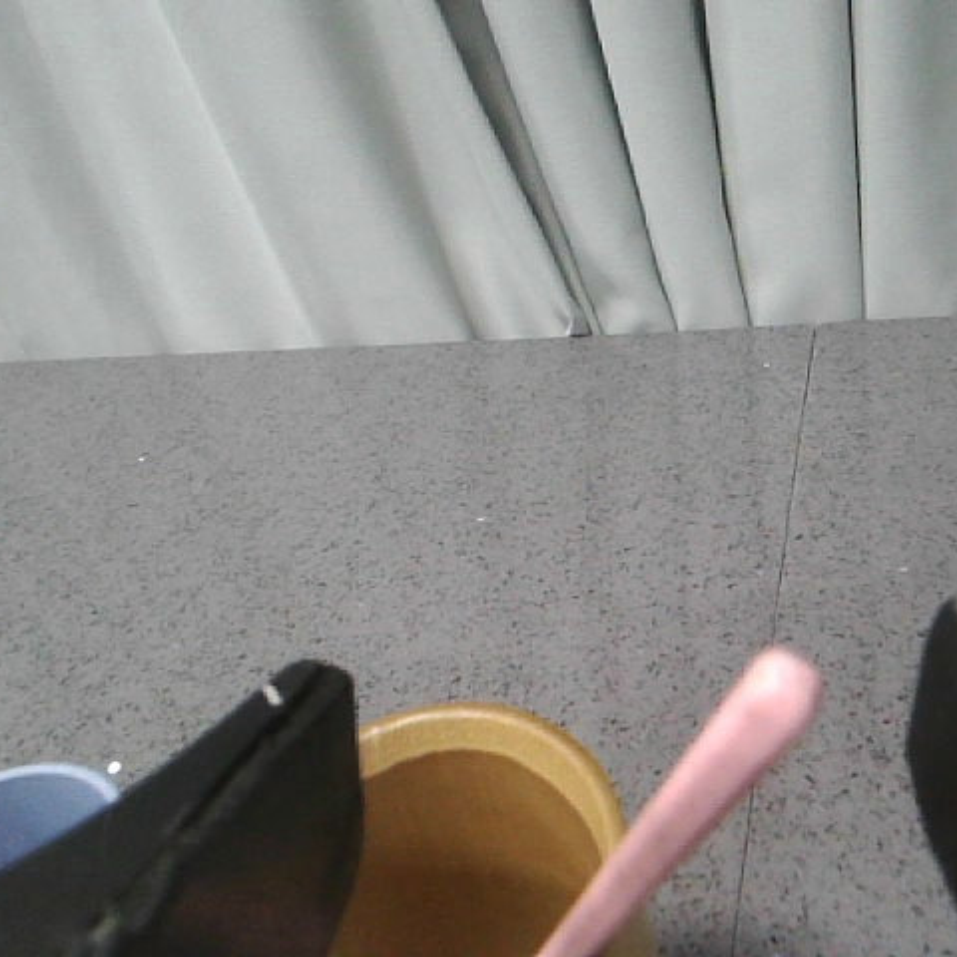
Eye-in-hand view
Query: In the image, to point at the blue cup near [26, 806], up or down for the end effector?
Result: Down
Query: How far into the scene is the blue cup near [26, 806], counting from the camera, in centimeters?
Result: About 26 cm
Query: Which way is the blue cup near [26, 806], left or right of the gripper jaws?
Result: Left
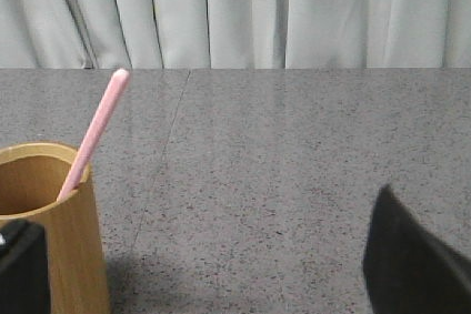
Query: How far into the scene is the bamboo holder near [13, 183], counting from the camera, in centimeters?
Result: About 37 cm
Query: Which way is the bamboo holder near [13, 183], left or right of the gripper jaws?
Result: Left
